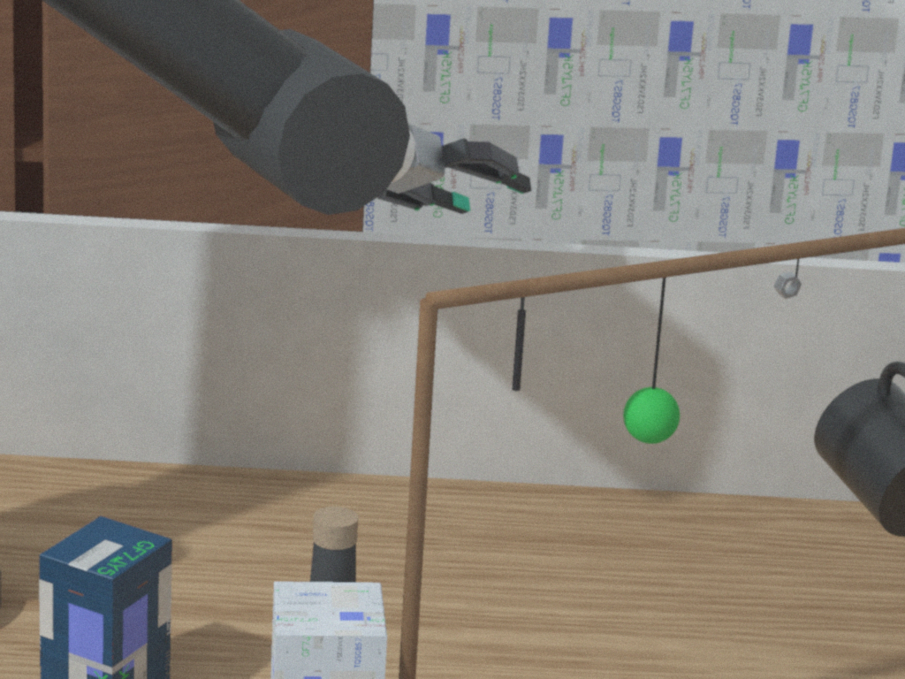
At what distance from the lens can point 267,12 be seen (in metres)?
2.657

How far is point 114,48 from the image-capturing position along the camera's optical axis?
1872mm

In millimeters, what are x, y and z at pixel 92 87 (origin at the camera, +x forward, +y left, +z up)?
(2583, 364, 254)

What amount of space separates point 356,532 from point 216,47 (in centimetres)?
38.7

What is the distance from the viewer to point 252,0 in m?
2.642

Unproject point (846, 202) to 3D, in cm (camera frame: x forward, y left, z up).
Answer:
(440.3, -67.9, 23.7)

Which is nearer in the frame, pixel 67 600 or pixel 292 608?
pixel 292 608

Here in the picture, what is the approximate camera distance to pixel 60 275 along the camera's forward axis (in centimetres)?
222.5

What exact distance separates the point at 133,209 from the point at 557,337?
609 millimetres

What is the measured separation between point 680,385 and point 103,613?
0.635 meters

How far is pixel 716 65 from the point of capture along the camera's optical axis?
14.043 feet

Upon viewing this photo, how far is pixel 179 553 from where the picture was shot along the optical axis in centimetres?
214.1

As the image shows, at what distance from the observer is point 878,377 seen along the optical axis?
7.404 feet

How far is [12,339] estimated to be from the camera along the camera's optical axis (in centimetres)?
224.9

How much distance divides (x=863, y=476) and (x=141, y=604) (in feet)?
1.769

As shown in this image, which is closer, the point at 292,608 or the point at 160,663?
the point at 292,608

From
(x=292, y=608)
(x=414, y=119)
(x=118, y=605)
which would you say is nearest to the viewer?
(x=292, y=608)
